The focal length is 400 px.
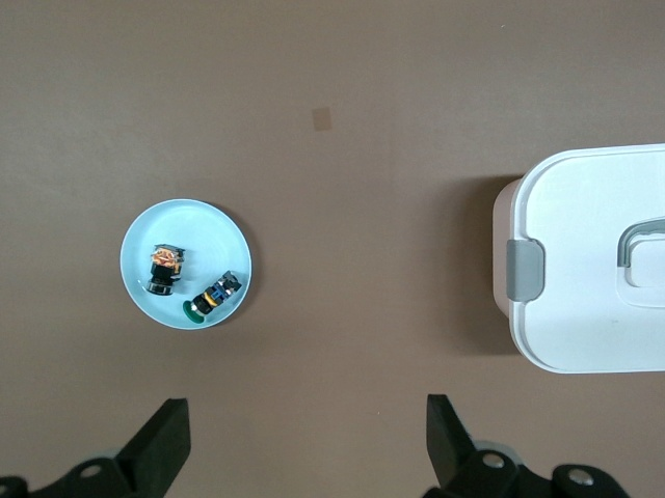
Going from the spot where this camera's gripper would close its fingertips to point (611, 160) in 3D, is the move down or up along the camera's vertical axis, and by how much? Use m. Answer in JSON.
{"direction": "up", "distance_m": 0.154}

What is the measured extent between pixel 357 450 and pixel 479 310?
0.279 metres

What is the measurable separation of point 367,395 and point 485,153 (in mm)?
384

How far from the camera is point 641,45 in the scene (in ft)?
1.702

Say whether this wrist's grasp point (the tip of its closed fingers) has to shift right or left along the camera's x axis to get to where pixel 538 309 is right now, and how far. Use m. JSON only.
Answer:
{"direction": "right", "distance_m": 0.220}

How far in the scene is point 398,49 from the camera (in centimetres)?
52.7

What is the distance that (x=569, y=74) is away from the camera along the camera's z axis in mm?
526

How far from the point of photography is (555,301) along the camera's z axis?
1.354 ft

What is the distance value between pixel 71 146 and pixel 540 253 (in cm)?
61.4

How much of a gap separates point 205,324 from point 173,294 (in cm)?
6.6

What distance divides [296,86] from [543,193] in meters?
0.337

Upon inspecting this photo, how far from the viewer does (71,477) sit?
0.101m

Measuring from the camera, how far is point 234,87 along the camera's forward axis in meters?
0.539

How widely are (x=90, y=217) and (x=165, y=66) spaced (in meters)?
0.235

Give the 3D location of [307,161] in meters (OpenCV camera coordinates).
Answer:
(-0.039, -0.126, 0.550)

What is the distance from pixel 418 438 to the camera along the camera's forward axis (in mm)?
602

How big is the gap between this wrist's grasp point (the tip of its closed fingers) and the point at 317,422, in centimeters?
48.0

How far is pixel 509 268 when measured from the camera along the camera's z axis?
418 millimetres

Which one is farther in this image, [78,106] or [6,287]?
[6,287]

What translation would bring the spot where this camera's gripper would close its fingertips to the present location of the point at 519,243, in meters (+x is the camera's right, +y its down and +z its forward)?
(0.196, -0.073, 0.242)

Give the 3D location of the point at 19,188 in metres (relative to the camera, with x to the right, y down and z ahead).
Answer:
(-0.449, -0.093, 0.566)

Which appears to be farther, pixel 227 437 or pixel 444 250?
pixel 227 437

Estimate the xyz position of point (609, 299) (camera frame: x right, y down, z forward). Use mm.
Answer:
(282, 47, 411)

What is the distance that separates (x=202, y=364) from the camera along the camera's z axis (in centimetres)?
59.6
